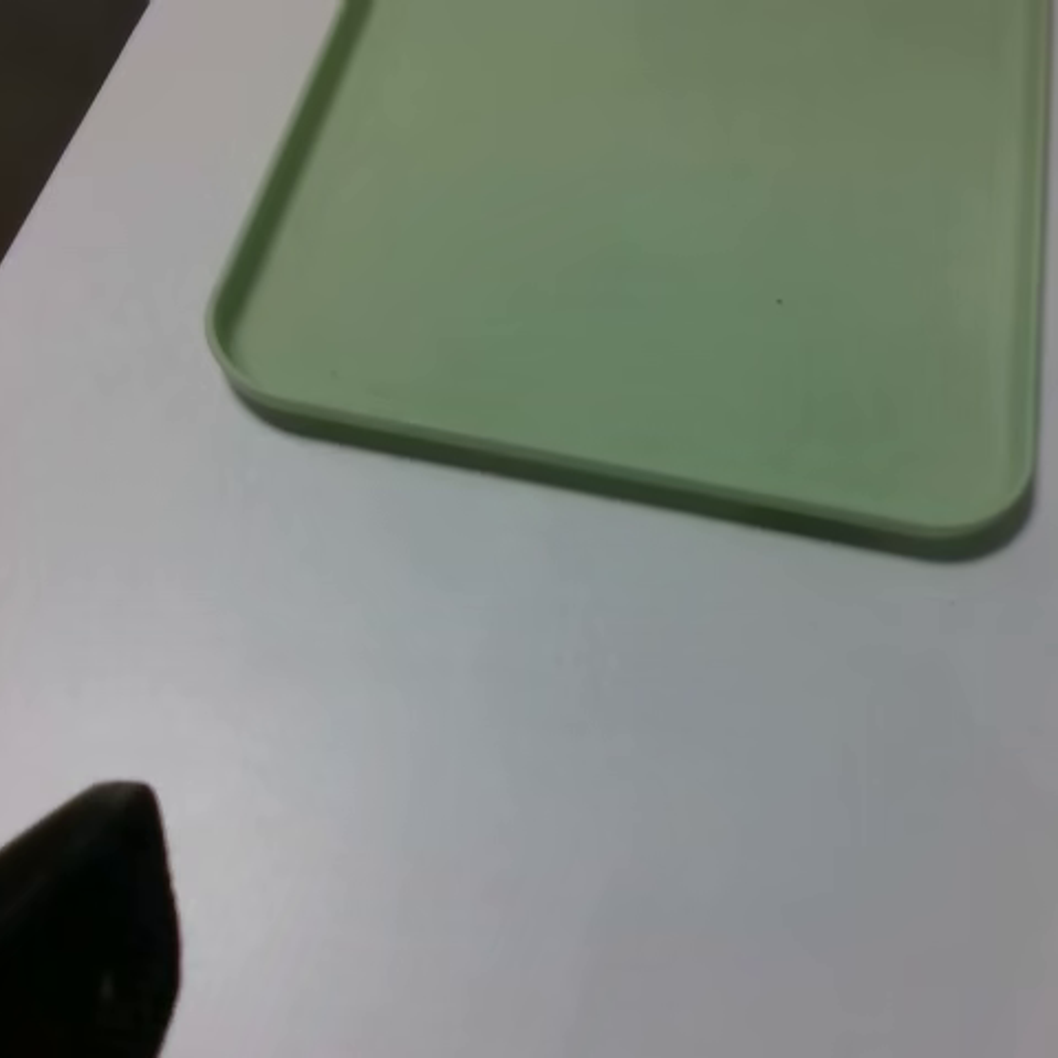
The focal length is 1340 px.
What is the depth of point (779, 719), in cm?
38.1
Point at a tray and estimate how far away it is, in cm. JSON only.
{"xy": [642, 243], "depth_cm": 46.8}
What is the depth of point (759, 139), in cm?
49.8
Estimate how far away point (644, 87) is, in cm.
50.8
